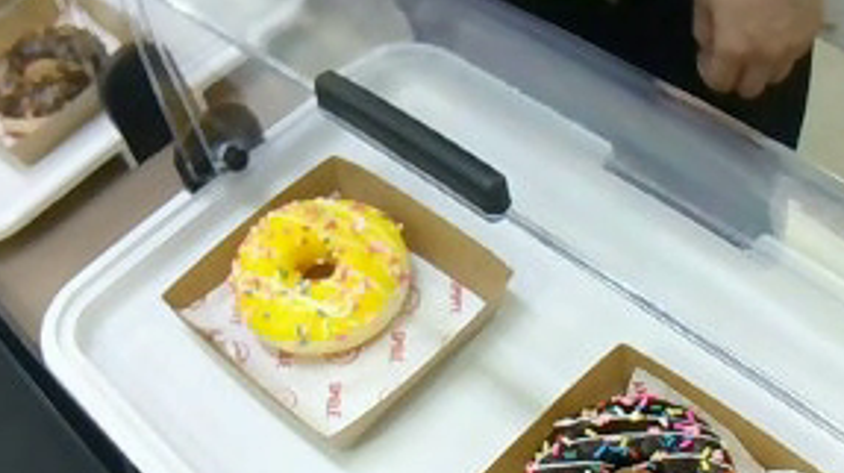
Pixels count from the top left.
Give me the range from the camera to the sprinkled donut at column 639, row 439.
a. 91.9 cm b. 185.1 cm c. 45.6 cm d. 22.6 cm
c
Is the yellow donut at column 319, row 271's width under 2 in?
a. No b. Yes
a
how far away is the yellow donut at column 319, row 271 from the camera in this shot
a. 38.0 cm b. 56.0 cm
b
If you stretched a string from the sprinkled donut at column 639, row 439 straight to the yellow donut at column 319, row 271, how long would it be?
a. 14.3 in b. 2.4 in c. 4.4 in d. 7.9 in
d
